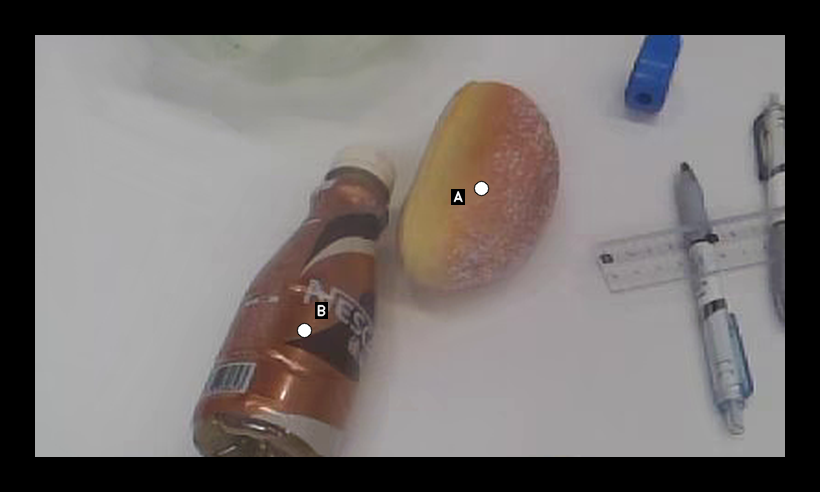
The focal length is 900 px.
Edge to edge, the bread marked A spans 62 millimeters.
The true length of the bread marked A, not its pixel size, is 101 millimeters.
